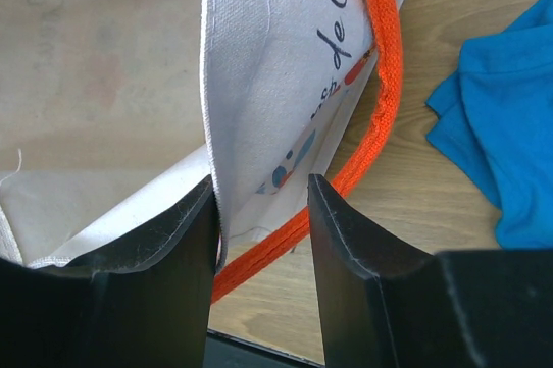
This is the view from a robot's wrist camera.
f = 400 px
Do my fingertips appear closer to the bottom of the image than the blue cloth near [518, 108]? Yes.
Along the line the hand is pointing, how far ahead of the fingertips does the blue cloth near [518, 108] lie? ~91mm.
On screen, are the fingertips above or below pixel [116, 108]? Below.
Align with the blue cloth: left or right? Right.
